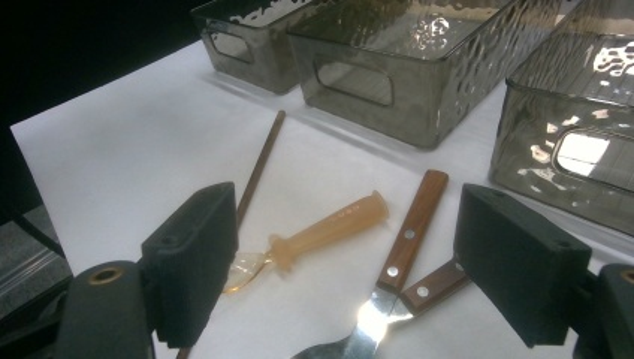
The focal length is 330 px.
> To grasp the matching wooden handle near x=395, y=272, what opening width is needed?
1.4 cm
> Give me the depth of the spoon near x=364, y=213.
21.5 cm
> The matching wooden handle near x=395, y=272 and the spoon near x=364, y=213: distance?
4.8 cm
